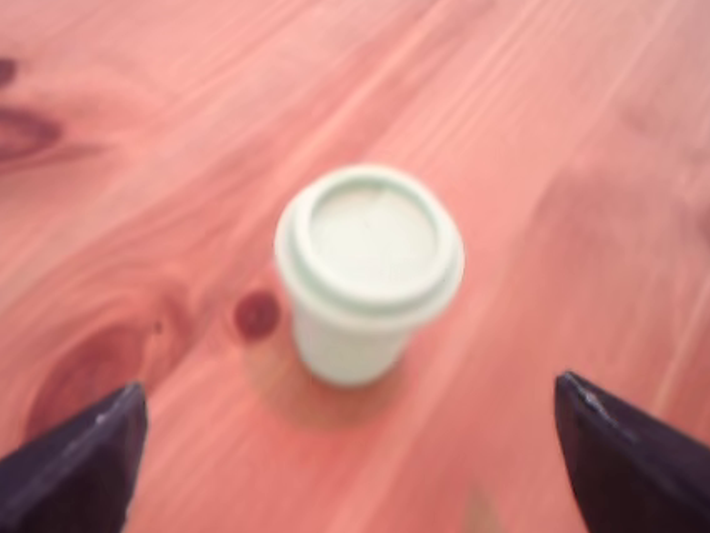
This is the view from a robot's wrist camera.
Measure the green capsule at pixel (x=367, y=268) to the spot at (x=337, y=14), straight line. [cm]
13.3 cm
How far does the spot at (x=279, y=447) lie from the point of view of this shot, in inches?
6.3 in
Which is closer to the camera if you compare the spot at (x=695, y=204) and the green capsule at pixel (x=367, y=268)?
the green capsule at pixel (x=367, y=268)
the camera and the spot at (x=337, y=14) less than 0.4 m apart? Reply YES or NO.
YES
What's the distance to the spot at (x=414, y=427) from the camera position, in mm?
166 mm
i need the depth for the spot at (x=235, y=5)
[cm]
23.8 cm
